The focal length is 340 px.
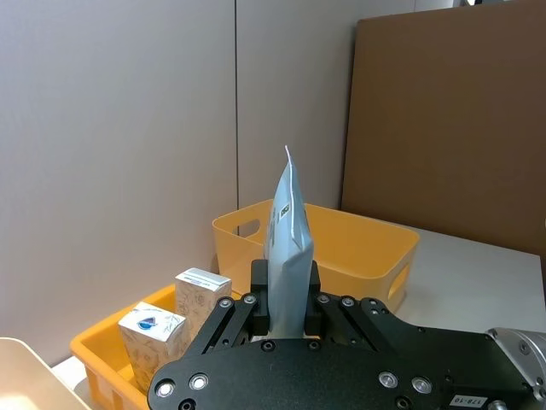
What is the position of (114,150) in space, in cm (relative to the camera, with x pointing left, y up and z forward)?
(19.7, 7.0, 41.9)

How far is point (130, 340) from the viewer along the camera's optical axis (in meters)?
0.334

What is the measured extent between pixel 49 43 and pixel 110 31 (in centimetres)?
7.1

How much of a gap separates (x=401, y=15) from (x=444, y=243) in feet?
1.790

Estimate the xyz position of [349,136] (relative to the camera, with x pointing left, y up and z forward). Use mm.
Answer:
(-213, 194, 927)

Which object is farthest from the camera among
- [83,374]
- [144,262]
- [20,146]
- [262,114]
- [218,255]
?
[262,114]

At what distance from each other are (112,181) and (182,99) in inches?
6.11

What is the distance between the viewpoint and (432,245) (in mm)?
790

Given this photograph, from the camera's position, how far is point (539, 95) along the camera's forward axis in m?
0.673

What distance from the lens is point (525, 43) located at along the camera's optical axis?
66.3 cm

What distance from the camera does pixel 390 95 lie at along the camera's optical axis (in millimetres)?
837

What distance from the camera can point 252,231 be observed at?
0.684 metres

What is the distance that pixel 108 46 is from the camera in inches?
15.20

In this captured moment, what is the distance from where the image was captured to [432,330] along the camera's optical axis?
8.67 inches

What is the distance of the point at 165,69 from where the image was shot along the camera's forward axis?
1.482ft

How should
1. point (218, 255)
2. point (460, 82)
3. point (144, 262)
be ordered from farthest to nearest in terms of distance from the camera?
point (460, 82) → point (218, 255) → point (144, 262)

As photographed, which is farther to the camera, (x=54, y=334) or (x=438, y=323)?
(x=438, y=323)

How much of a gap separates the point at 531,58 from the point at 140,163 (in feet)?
2.511

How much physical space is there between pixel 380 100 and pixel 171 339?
76.4cm

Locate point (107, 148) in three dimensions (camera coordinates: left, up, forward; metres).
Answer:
(0.203, 0.072, 0.410)

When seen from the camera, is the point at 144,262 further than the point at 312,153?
No

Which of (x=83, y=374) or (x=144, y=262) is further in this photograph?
(x=144, y=262)

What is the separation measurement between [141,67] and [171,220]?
8.69 inches
